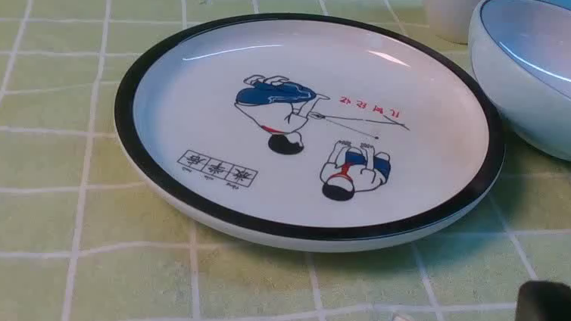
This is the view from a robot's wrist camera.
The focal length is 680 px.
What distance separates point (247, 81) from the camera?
I'd estimate 39.1 centimetres.
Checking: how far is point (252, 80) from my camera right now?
I'd estimate 39.2 centimetres.
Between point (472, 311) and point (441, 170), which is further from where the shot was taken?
Looks like point (441, 170).
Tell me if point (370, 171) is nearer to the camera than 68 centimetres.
Yes.
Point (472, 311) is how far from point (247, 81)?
Straight line: 18.2 centimetres.
